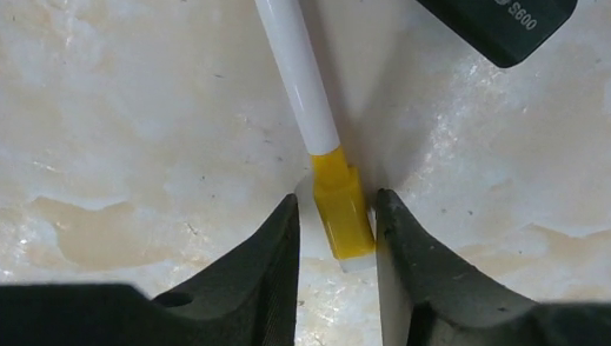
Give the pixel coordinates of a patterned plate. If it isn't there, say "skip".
skip
Locate a thin white-barrelled pen and estimate the distance from the camera (centimetres). If it isn't there, say "skip".
<279, 7>, 11 centimeters
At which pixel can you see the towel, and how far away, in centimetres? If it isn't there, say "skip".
skip
how far between the small yellow plastic cap at <343, 207> and the surface at <562, 68>
If it isn't there, say "skip".
7 centimeters.
